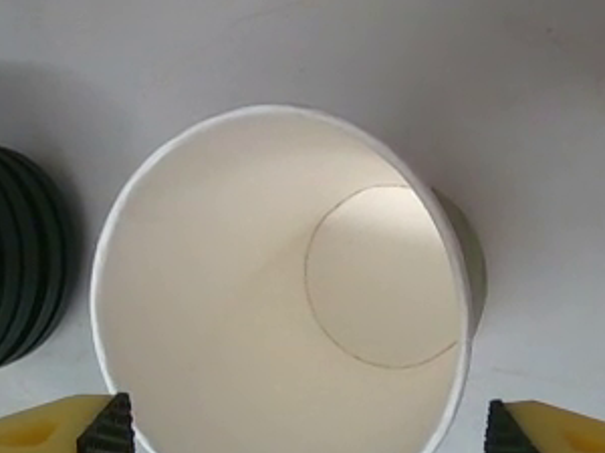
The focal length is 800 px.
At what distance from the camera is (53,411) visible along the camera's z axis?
0.286 feet

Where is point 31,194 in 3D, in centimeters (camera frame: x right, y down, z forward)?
(-10.0, -1.2, 29.2)

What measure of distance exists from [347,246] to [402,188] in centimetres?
2.7

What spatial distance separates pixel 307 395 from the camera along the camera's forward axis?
0.237 metres

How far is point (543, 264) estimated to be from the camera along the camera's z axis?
254 millimetres

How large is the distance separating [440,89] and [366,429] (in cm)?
11.5

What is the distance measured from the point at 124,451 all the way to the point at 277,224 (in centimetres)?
16.0

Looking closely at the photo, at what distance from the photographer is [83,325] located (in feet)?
1.037

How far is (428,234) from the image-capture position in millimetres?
264

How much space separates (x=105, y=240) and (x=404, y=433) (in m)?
0.083

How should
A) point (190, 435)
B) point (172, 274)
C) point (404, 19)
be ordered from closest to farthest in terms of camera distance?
1. point (190, 435)
2. point (172, 274)
3. point (404, 19)

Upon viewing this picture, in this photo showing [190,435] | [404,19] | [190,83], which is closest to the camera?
[190,435]

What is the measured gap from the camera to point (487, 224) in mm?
260

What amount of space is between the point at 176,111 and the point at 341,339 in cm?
10.7

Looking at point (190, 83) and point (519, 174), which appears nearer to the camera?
point (519, 174)

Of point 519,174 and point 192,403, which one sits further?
point 519,174

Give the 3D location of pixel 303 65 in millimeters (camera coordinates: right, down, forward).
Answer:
(0, -58, 283)

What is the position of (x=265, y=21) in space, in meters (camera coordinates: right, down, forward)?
(-0.014, -0.076, 0.288)

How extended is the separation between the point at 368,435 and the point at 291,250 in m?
0.078

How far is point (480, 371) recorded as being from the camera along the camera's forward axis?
10.32 inches

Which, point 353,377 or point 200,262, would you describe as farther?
point 353,377

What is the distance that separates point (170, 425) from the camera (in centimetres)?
18.6

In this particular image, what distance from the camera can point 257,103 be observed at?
0.290 meters
